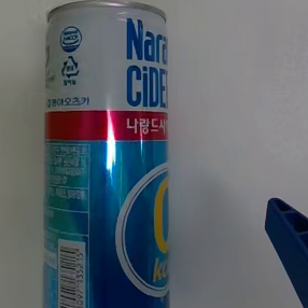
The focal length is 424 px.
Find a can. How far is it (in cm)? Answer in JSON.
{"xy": [107, 179], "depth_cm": 15.5}
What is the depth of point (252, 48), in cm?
19.4
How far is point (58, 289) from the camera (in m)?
0.157
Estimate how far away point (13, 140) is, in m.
0.217
